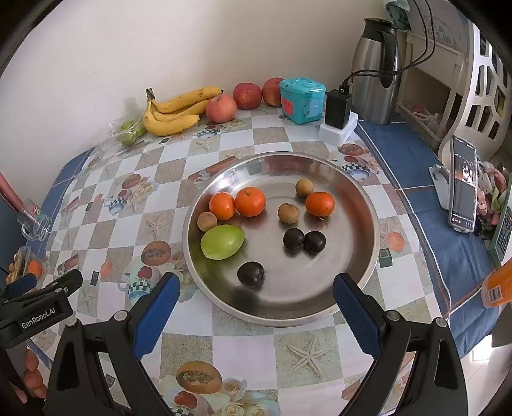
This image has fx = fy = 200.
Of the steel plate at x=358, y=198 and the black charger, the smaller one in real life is the black charger.
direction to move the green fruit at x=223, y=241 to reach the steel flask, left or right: right
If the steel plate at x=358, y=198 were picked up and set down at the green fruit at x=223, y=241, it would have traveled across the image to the left.
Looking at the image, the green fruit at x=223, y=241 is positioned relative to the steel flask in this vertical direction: down.
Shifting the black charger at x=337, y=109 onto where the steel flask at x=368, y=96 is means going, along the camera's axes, 5 inches right, 4 inches up and 2 inches forward.
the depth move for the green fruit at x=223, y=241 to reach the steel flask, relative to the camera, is farther
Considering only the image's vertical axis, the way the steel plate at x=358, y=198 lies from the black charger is down.
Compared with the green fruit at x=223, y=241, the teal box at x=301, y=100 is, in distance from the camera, farther.
